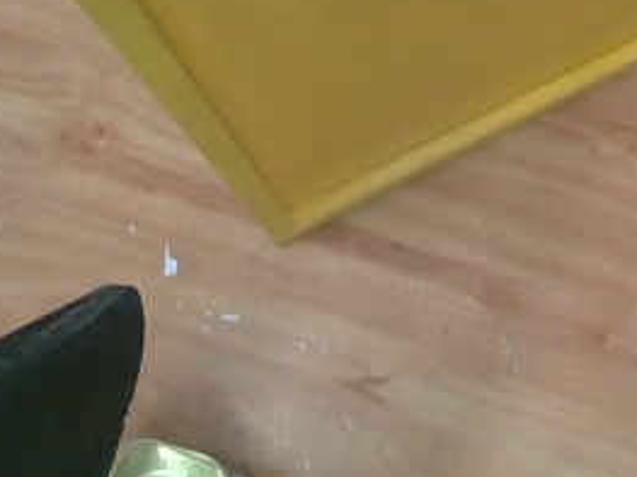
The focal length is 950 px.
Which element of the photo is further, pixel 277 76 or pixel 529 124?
pixel 529 124

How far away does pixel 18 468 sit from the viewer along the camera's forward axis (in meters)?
0.12

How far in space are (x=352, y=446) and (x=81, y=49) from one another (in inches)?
10.19

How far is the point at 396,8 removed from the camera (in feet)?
1.08

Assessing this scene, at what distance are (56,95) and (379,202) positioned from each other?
0.605 feet

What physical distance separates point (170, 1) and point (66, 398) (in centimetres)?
16.8

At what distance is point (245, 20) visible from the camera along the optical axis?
0.980ft

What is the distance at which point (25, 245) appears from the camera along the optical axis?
50.0 cm

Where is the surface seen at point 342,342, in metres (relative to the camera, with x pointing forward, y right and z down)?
(0.455, 0.013, 0.049)

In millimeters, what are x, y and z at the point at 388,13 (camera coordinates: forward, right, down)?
(330, 25, -80)

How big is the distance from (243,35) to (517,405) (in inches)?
8.75

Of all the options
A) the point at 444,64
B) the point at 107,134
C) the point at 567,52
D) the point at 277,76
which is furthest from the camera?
the point at 107,134

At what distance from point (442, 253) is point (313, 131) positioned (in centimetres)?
10.5

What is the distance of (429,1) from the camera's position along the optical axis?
336 millimetres

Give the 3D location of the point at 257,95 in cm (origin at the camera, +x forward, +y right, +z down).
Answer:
(34.3, -2.1, -5.1)

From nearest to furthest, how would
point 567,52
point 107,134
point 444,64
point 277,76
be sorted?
point 277,76
point 444,64
point 567,52
point 107,134

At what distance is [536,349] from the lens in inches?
17.20

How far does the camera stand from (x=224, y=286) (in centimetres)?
47.4

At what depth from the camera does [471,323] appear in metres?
0.45

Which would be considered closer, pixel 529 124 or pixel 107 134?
pixel 529 124

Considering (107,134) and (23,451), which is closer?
(23,451)

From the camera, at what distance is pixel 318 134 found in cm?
39.4

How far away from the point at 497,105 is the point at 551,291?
0.311 feet
